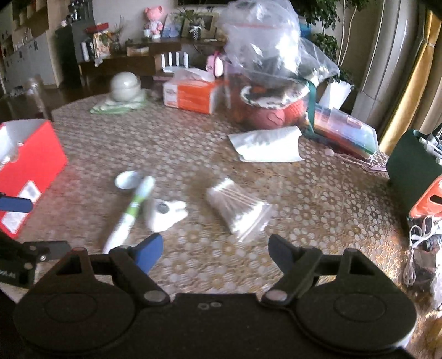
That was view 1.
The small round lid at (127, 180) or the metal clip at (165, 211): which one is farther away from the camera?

The small round lid.

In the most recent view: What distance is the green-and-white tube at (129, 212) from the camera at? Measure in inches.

10.4 inches.

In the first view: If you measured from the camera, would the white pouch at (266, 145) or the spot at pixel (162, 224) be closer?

The spot at pixel (162, 224).

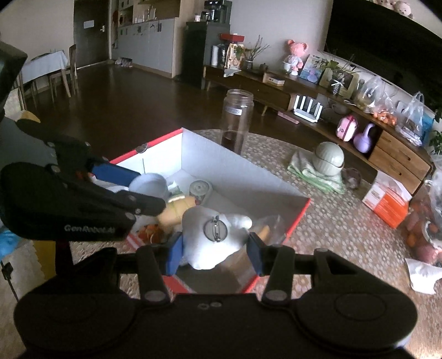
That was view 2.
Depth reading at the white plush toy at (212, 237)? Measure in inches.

5.3 inches.

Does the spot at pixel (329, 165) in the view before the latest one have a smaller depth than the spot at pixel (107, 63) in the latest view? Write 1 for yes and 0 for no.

1

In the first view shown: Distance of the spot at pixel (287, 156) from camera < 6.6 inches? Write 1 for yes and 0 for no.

0

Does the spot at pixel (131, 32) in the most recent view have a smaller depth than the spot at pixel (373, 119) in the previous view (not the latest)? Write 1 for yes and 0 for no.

0

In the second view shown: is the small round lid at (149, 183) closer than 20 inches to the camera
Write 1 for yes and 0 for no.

1

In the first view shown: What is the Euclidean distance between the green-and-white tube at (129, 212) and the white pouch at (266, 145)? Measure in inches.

10.4 inches.

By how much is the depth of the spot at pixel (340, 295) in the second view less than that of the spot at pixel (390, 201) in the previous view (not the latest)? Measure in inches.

10.7 inches.

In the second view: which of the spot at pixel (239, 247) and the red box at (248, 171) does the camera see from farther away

The red box at (248, 171).

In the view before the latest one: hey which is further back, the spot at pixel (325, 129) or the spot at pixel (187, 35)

The spot at pixel (187, 35).

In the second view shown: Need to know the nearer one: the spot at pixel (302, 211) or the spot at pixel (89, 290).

The spot at pixel (89, 290).

